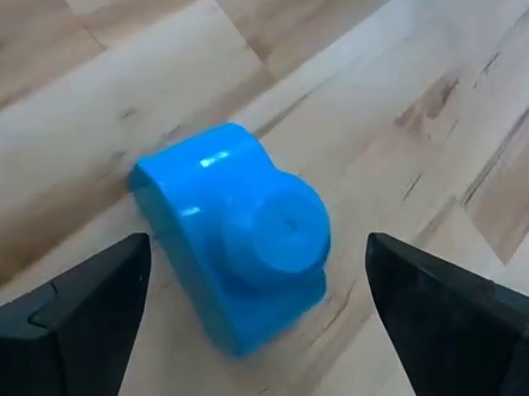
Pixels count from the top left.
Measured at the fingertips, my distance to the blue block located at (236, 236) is 2.7 centimeters.
